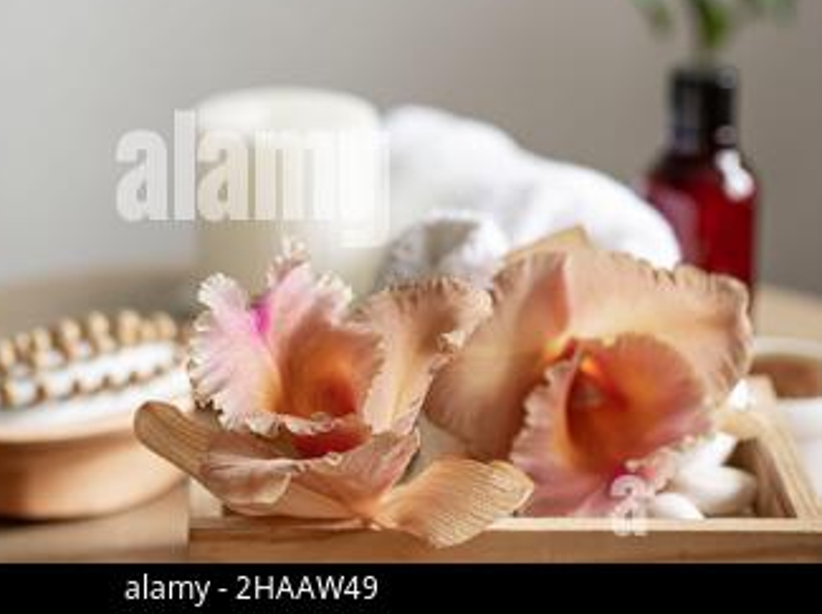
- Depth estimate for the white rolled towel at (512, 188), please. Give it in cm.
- about 132.0 centimetres
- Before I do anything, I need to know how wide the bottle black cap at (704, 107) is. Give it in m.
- about 0.029 metres
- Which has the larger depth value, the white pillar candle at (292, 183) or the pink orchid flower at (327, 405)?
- the white pillar candle
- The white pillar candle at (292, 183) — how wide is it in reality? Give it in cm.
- about 9.0 centimetres
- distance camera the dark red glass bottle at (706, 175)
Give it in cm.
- about 138.3 centimetres
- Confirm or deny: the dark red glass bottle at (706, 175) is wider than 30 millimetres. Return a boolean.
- true
